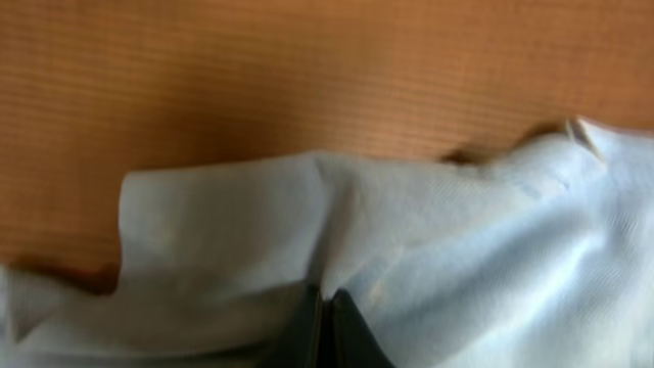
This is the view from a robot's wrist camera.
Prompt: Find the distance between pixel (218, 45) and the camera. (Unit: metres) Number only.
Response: 0.100

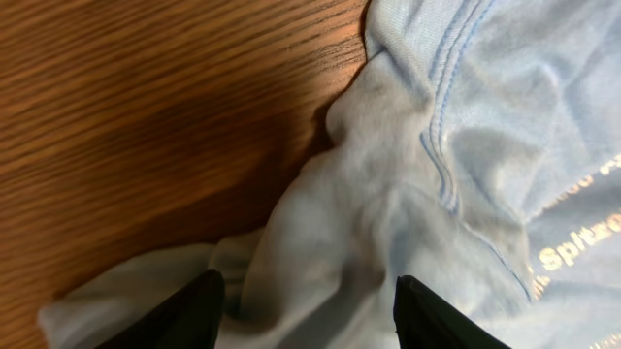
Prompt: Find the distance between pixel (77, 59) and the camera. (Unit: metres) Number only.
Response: 0.115

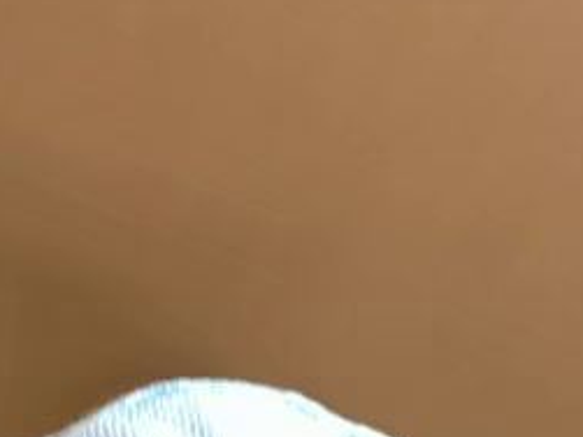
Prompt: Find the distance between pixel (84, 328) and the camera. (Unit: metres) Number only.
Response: 0.333

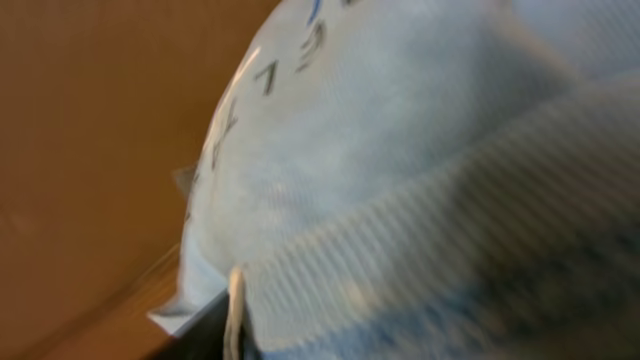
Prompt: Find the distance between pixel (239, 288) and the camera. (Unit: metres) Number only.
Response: 0.071

